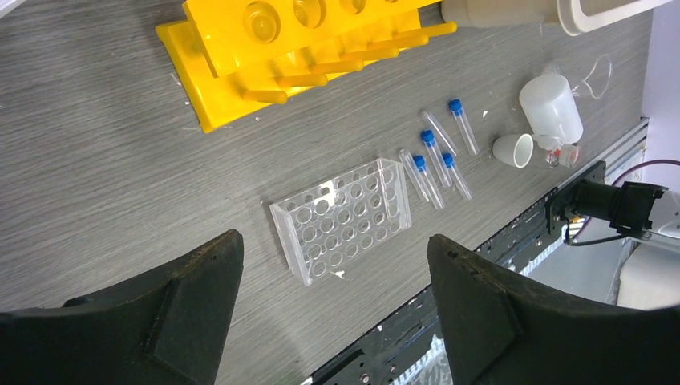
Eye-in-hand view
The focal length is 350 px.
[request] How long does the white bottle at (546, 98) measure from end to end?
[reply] 95 millimetres
